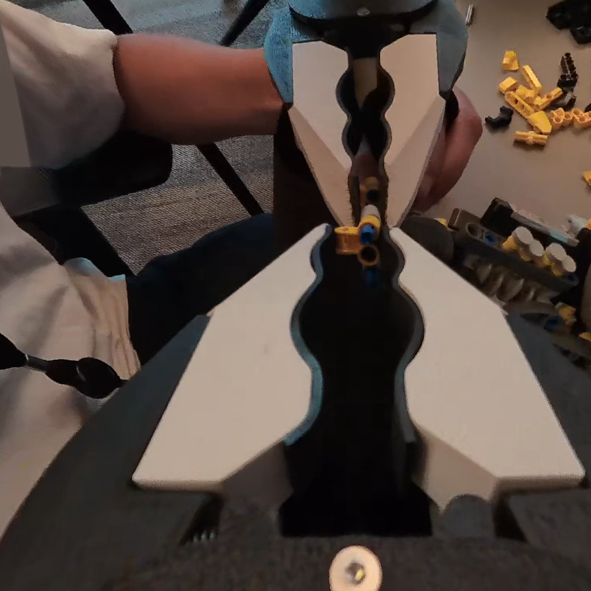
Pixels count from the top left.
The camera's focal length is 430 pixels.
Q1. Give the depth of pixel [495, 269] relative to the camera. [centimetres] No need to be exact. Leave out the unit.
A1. 16

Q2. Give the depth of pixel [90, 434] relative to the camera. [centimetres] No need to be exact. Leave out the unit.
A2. 8

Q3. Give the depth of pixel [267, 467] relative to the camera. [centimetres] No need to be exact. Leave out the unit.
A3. 7

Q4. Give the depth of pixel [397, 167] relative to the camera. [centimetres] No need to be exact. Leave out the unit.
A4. 15

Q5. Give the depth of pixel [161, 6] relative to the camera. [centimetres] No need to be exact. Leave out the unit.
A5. 168

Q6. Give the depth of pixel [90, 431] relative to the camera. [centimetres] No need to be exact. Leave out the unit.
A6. 8

